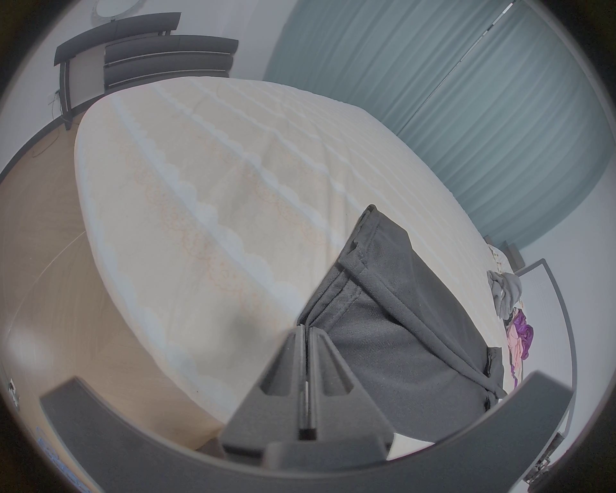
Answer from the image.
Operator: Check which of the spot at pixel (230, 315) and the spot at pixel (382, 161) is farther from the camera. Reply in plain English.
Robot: The more distant is the spot at pixel (382, 161).
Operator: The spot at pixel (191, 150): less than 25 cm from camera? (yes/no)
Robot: Yes.
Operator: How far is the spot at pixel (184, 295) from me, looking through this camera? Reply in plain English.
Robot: 8.1 cm, roughly.
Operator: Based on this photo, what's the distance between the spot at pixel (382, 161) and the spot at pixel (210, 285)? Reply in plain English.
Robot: My estimate is 43.5 cm.
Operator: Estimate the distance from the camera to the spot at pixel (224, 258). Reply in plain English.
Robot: 10.2 cm or so.
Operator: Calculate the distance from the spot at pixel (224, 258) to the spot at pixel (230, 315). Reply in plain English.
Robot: About 3.7 cm apart.
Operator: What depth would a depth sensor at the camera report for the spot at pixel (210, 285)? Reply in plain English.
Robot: Somewhere near 9.1 cm.
